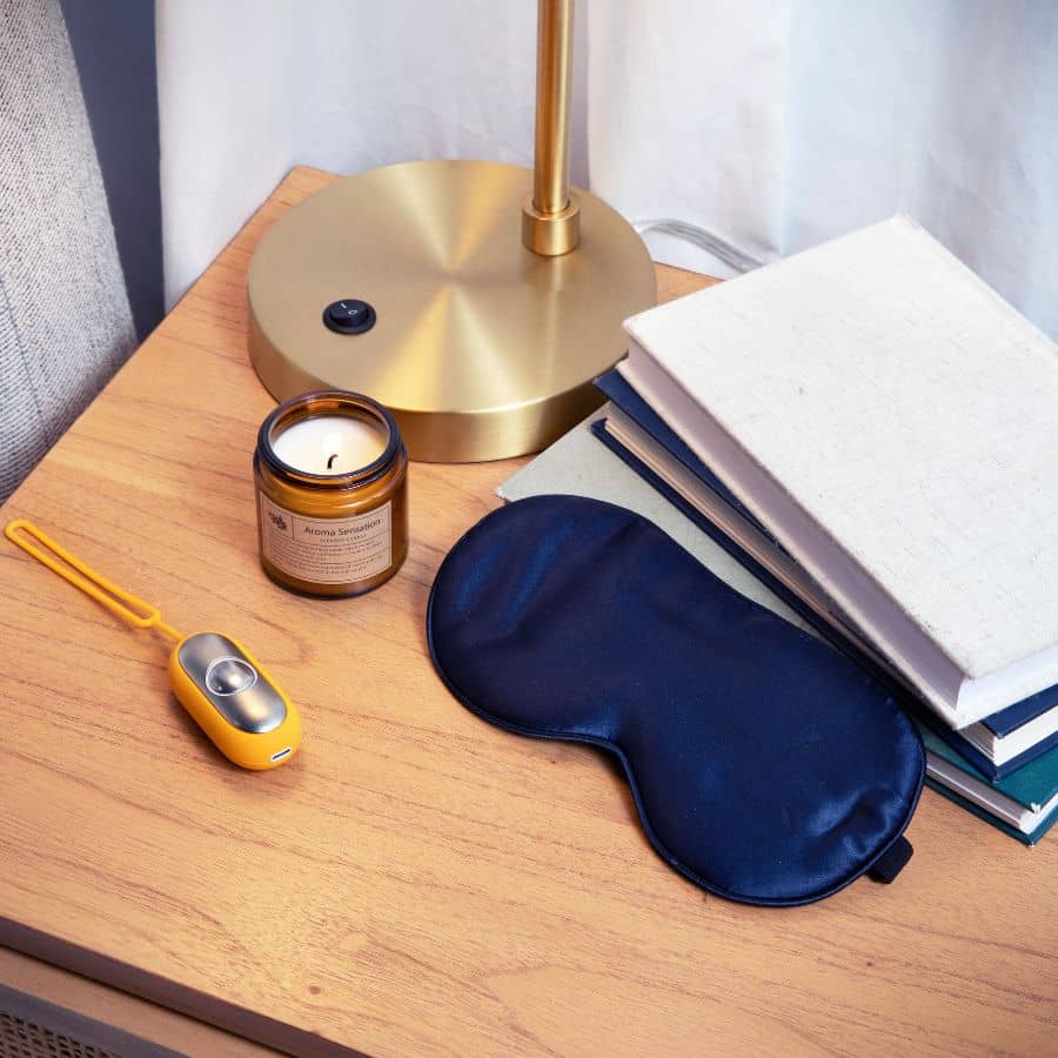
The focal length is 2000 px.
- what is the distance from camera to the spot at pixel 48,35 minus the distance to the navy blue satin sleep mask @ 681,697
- 115 mm
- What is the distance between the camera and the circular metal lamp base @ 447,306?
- 884 mm
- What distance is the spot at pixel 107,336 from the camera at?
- 959 mm
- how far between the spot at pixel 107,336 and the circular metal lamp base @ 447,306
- 183 mm
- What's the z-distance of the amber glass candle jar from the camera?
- 762 mm
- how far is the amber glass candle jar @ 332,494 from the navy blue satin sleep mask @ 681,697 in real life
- 153 mm
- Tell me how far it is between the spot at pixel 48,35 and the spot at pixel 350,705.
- 328 mm
